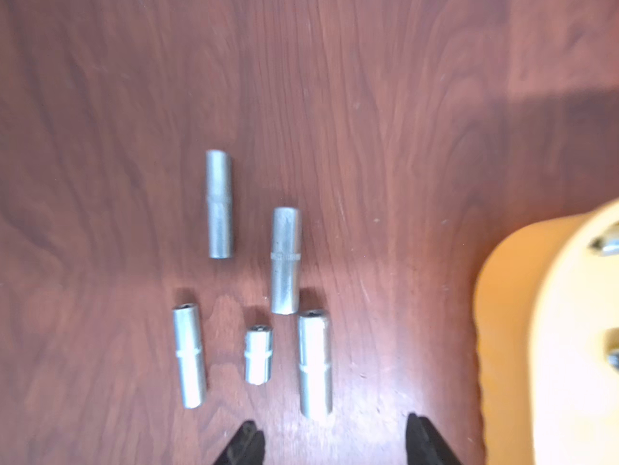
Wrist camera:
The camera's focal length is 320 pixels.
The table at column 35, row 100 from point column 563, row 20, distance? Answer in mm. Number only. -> 269
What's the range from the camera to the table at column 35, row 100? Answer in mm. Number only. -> 166
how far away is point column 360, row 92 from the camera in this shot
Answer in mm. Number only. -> 164
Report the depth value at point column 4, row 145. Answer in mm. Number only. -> 167
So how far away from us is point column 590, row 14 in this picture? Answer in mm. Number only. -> 161
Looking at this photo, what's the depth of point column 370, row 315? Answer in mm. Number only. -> 169
